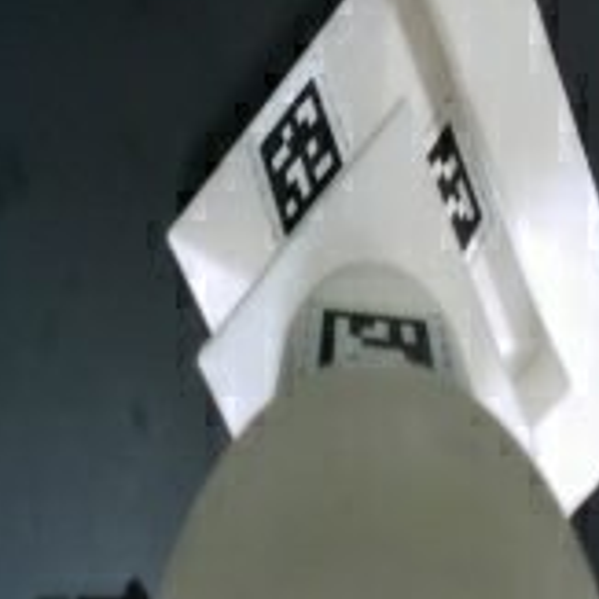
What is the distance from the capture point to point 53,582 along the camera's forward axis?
0.216 m

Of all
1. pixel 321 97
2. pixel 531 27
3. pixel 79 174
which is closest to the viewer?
pixel 531 27

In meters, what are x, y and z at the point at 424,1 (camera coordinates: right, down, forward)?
(0.036, -0.048, 0.167)

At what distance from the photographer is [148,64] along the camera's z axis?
18.5cm

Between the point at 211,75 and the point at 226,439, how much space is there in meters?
0.070

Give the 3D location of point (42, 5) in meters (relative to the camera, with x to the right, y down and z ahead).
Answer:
(-0.078, -0.050, 0.184)

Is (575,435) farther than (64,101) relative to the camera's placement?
No

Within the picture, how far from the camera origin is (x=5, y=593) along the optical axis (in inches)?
8.57

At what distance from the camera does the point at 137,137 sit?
188 millimetres

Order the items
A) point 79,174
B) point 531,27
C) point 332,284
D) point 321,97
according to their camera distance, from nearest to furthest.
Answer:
point 332,284, point 531,27, point 321,97, point 79,174

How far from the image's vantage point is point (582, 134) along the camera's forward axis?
181mm

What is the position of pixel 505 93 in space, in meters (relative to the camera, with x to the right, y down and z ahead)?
(0.054, -0.030, 0.151)

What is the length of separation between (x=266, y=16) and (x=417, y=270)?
79 millimetres

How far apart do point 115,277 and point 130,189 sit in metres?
0.018

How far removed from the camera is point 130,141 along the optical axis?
0.619 feet

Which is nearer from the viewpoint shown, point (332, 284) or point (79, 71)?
point (332, 284)

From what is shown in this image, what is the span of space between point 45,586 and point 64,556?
0.034 feet

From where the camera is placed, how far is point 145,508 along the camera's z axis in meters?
0.209

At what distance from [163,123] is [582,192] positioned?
0.125 m

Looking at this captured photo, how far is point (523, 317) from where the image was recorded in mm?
180

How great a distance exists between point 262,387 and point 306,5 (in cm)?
7.8

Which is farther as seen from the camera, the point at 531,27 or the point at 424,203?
the point at 531,27

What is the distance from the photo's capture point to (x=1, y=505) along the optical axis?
0.695 ft
